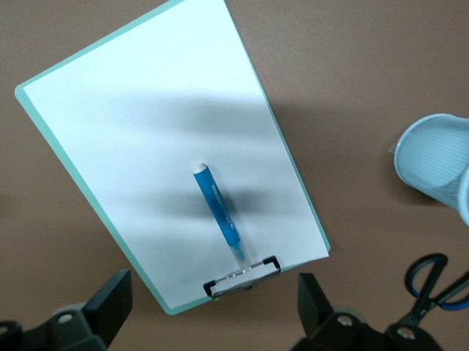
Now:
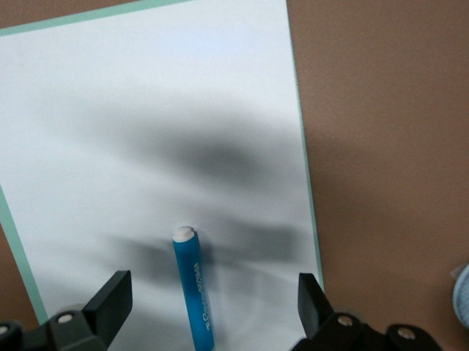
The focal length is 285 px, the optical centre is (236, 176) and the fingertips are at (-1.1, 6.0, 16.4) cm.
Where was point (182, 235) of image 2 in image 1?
[198, 168]
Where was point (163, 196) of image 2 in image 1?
[180, 149]
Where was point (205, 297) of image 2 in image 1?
[225, 205]
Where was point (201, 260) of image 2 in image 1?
[216, 182]
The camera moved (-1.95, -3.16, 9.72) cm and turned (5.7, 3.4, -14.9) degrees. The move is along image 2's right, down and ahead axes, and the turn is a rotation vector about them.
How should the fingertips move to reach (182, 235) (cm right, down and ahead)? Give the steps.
Match in image 1: (198, 168)
Lens distortion: small
Without the rotation = (198, 168) rotated by (-5.7, -3.4, 14.9) degrees = (180, 184)
Disparity in y = 184 - 235 = -51 px
Pixels from centre = 184 - 176 = 8 px
Depth = (focal length * move down - pixels from centre * move ahead) / disparity = (285 * (-3.16) - 8 * 9.72) / (-51) = (-900.6 - 77.76) / (-51) = -978.36 / (-51) = 19.2 cm
Right of the camera = (x - centre x) * depth / focal length = (182 - 236) * 19.2 / 285 = -3.6 cm
Down from the camera = (y - centre y) * depth / focal length = (235 - 176) * 19.2 / 285 = 4.0 cm
From the fingertips = (right, down, depth) - fingertips = (-3.6, 4.0, 19.2) - (-1.1, 6.0, 16.4) = (-2.5, -2.0, 2.8) cm
If I closed now, would that point be between the fingertips? no
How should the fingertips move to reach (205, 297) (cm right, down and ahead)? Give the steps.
Match in image 1: (225, 205)
Lens distortion: small
Without the rotation = (225, 205) rotated by (-5.7, -3.4, 14.9) degrees = (197, 228)
Disparity in y = 228 - 297 = -69 px
Pixels from centre = 228 - 176 = 52 px
Depth = (focal length * move down - pixels from centre * move ahead) / disparity = (285 * (-3.16) - 52 * 9.72) / (-69) = (-900.6 - 505.44) / (-69) = -1406.04 / (-69) = 20.4 cm
Right of the camera = (x - centre x) * depth / focal length = (205 - 236) * 20.4 / 285 = -2.2 cm
Down from the camera = (y - centre y) * depth / focal length = (297 - 176) * 20.4 / 285 = 8.7 cm
From the fingertips = (right, down, depth) - fingertips = (-2.2, 8.7, 20.4) - (-1.1, 6.0, 16.4) = (-1.1, 2.7, 4.0) cm
If I closed now, would that point be between the fingertips? no
